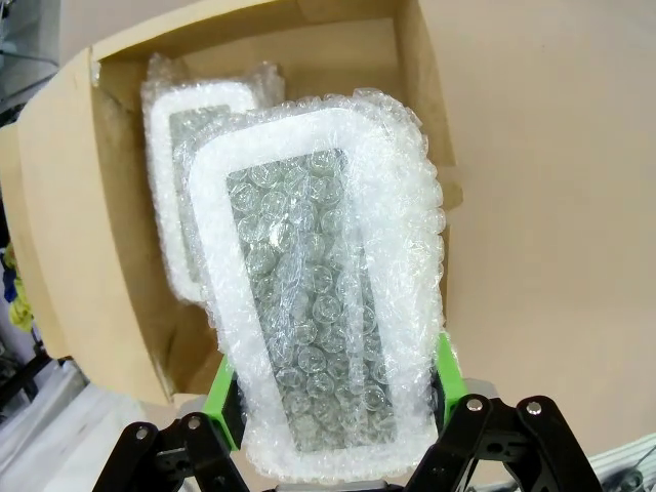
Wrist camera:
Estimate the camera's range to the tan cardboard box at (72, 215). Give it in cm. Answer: ~20.1 cm.
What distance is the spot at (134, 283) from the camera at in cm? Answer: ~20.9 cm.
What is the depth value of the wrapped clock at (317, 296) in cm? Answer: ~11.9 cm.
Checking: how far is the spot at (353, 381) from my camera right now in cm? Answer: ~12.5 cm.
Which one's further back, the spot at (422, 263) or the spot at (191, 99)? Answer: The spot at (191, 99).
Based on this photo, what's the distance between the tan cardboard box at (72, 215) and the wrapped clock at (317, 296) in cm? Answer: ~18.7 cm.
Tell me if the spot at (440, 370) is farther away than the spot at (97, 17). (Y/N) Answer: N.
